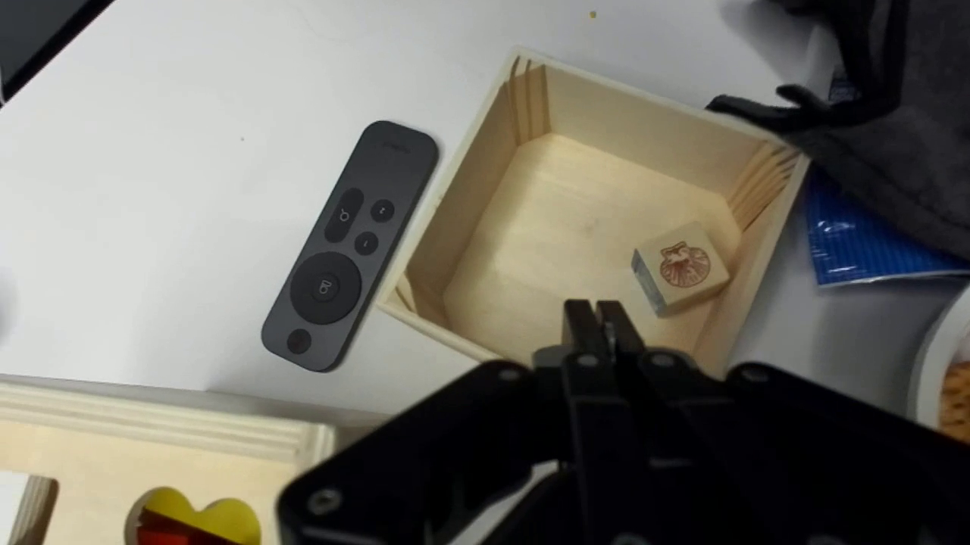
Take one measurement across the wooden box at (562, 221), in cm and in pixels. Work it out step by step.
Actual size ≈ 13.0 cm
Edges: (444, 172), (752, 299)
Apparent size = √((752 − 444)² + (299 − 172)²) = 333 px
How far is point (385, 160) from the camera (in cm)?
30.4
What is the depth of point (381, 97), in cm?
32.0
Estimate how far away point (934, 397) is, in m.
0.19
